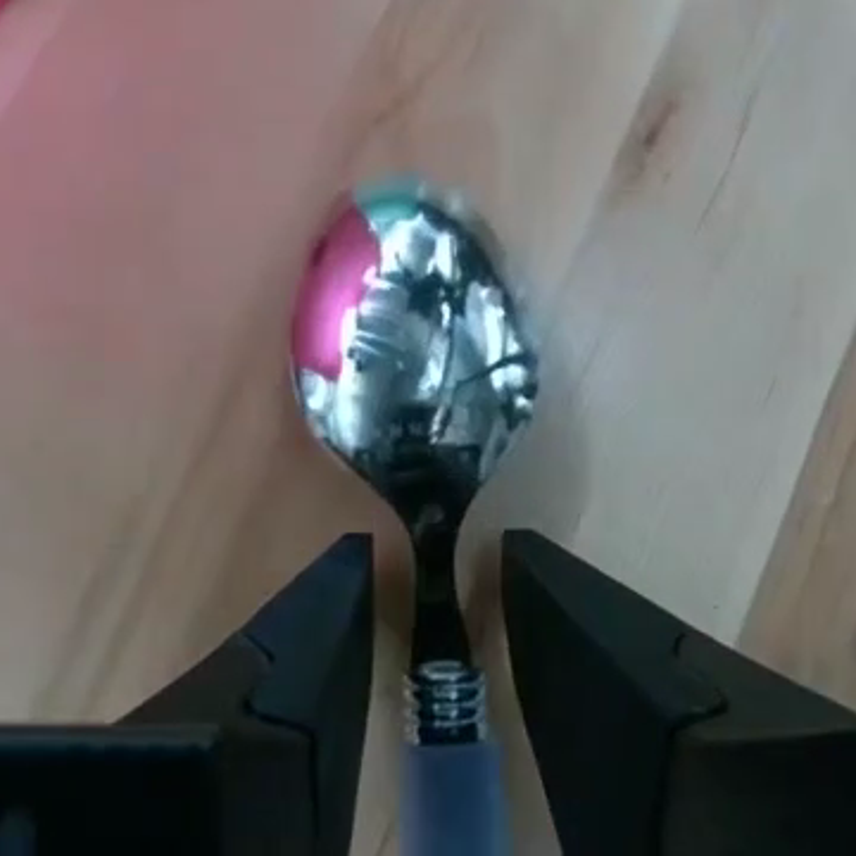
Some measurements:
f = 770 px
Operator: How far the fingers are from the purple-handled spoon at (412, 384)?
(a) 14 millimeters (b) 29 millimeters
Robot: b
